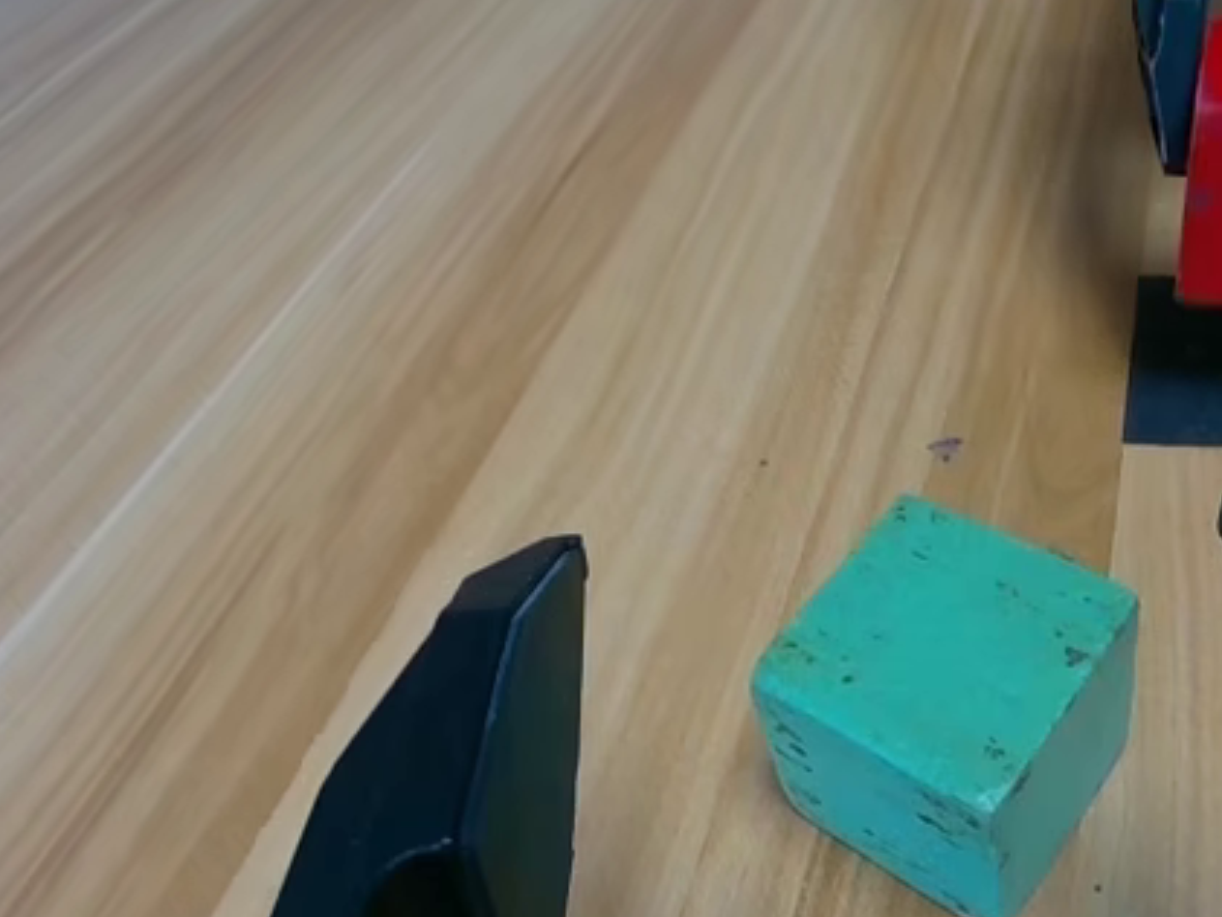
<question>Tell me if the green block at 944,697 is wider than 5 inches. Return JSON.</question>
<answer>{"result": false}</answer>
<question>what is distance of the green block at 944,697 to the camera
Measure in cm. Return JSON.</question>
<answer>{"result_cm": 16.0}</answer>
